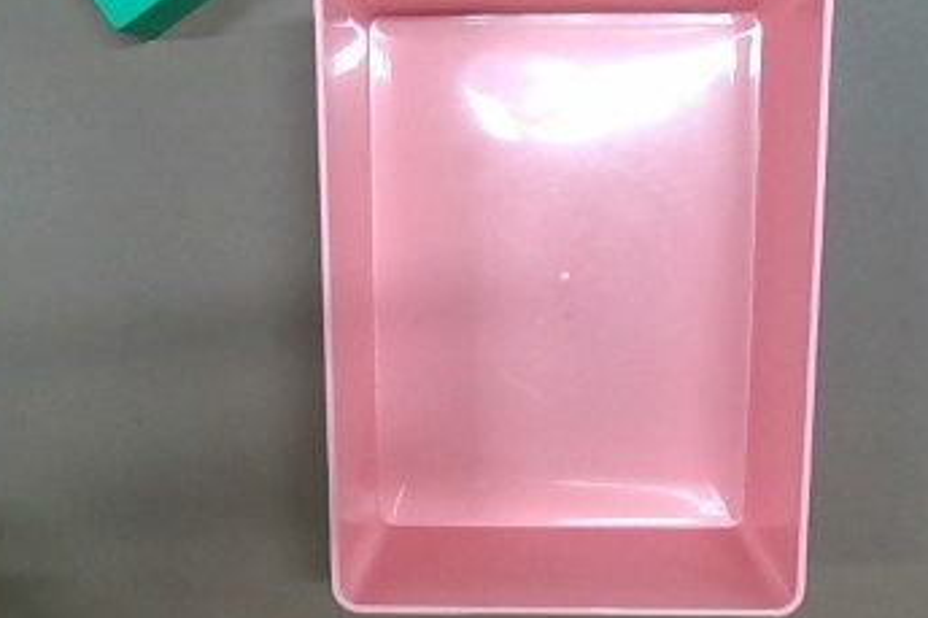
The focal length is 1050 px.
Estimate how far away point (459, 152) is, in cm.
59.3
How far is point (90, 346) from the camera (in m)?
0.624
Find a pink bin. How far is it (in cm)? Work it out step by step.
Location: (565, 589)
Edges: (325, 290), (818, 290)
Size in the image = 818 - 325 = 493 px
Physical size ≈ 24.4 cm
Depth = focal length * physical size / size in the image = 1050 * 24.4 / 493 = 52.0 cm
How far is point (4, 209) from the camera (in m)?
0.612
